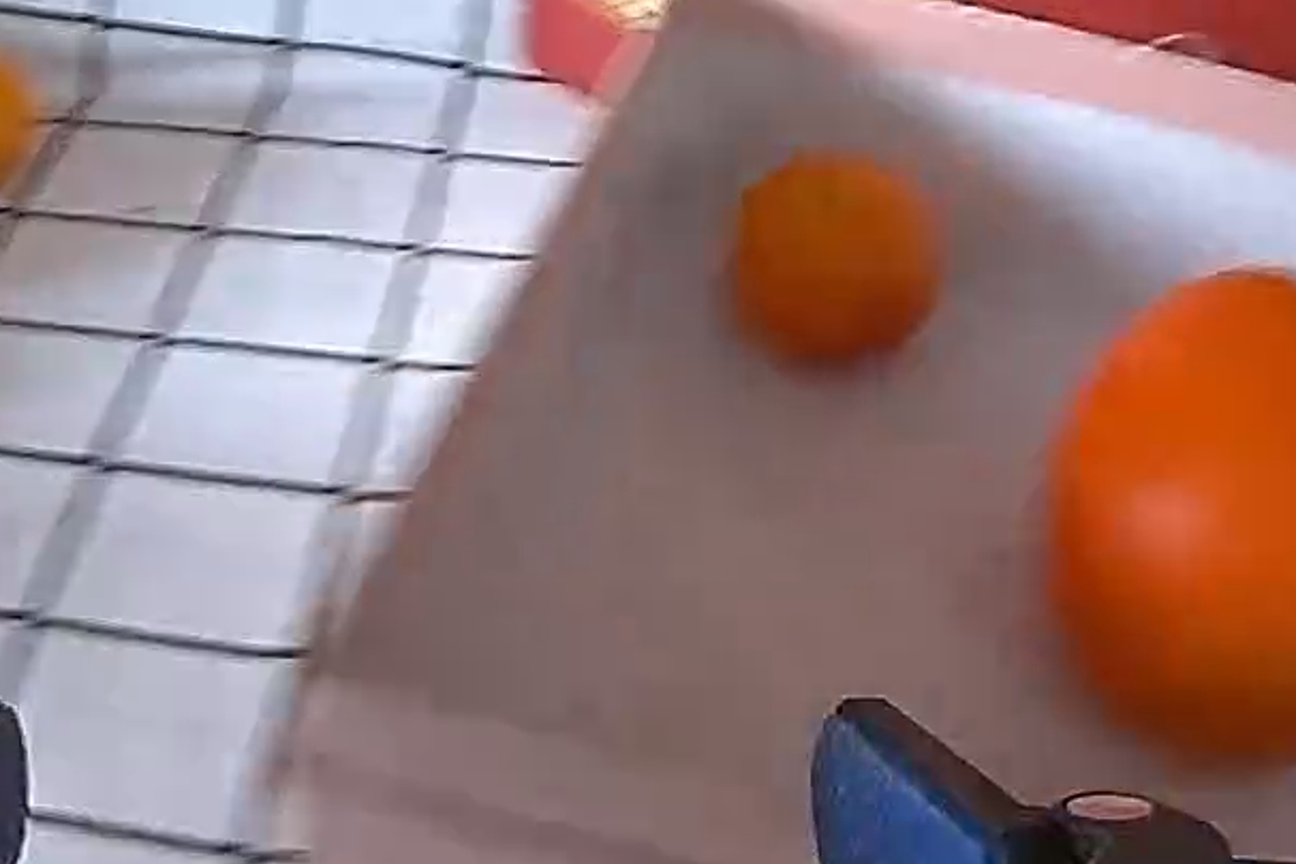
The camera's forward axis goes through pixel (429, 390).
Identify the small mandarin and give its position relative to the camera as x, y, z in centimetres, using the axes x right, y down, z forward.
=> [8.3, -1.9, 30.3]
